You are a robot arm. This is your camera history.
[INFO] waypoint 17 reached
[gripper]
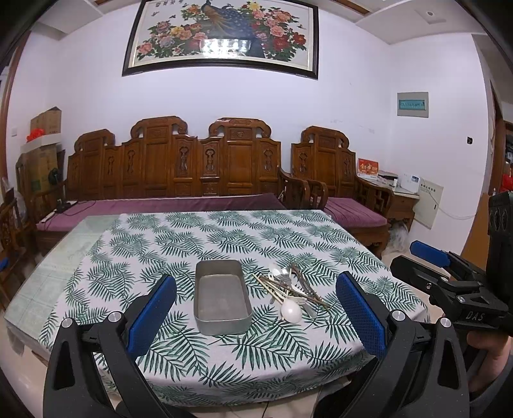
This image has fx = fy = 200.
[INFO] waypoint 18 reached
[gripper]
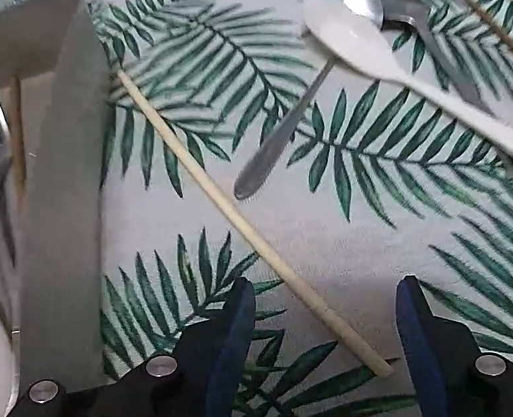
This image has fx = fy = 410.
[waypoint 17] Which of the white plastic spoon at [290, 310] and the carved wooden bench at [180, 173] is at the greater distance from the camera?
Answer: carved wooden bench
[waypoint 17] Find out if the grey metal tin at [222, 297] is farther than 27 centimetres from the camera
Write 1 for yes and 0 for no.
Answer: 1
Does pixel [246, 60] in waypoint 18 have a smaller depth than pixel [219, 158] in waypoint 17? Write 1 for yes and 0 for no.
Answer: 1
